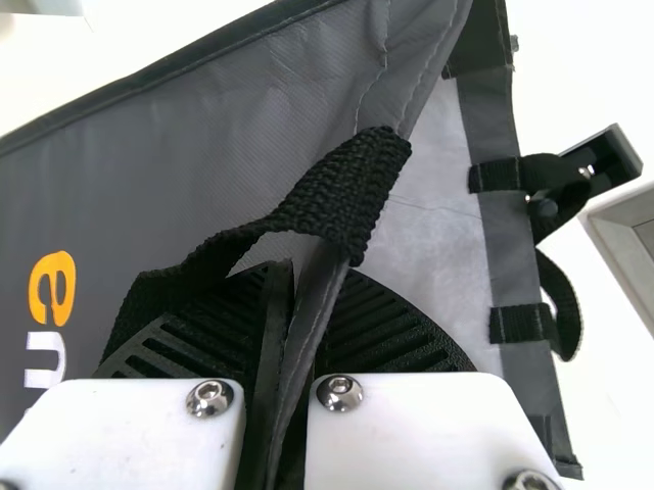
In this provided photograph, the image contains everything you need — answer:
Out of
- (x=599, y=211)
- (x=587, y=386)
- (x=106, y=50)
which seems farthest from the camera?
(x=106, y=50)

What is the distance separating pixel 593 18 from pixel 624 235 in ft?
0.726

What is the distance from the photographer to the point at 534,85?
1.369 ft

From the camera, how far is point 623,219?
0.421 meters

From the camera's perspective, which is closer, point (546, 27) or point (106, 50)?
point (546, 27)

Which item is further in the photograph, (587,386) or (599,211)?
(599,211)

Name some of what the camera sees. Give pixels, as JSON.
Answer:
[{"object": "black strap handle", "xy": [342, 189]}]

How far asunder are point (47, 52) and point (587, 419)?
2.701 ft

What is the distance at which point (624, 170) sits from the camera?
281 mm

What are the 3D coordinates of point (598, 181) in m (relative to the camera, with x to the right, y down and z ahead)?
(0.197, -0.046, 0.289)

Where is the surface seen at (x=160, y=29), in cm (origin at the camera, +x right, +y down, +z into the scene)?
(-23.2, -30.0, 55.4)

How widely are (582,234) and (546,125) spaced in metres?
0.134

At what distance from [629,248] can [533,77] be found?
21.1cm

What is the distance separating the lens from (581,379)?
0.362 meters

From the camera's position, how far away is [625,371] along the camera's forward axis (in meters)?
0.481

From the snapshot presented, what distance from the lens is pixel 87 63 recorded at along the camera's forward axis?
0.620m

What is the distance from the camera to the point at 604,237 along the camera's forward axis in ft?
1.439

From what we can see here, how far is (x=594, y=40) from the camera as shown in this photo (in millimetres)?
385
